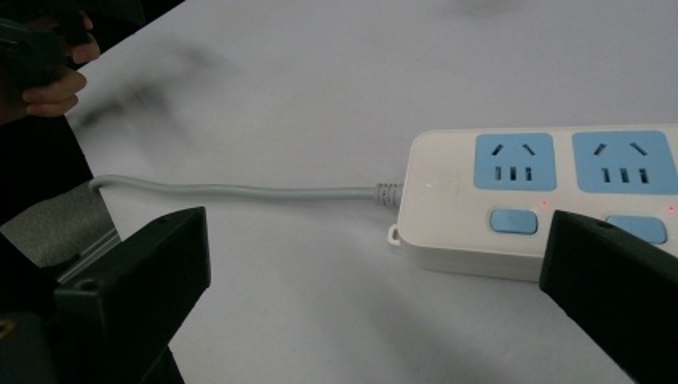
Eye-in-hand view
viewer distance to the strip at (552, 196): 149 mm
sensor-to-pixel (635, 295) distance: 66 mm
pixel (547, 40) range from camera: 241 mm
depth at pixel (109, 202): 289 mm
